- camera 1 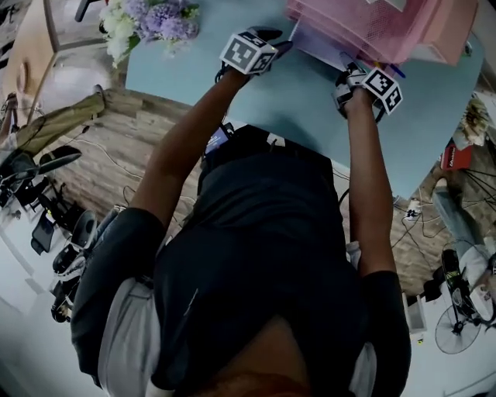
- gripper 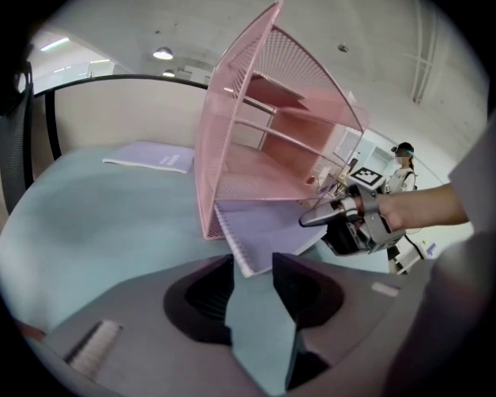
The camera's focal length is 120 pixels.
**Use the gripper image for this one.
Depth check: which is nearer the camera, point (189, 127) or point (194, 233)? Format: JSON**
{"answer": "point (194, 233)"}

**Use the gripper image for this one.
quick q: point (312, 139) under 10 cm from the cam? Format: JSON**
{"answer": false}

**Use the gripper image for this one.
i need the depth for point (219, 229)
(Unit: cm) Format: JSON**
{"answer_cm": 18.5}

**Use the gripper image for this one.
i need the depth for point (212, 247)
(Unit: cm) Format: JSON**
{"answer_cm": 16.3}

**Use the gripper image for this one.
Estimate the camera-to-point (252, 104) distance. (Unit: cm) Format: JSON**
{"answer_cm": 45.0}

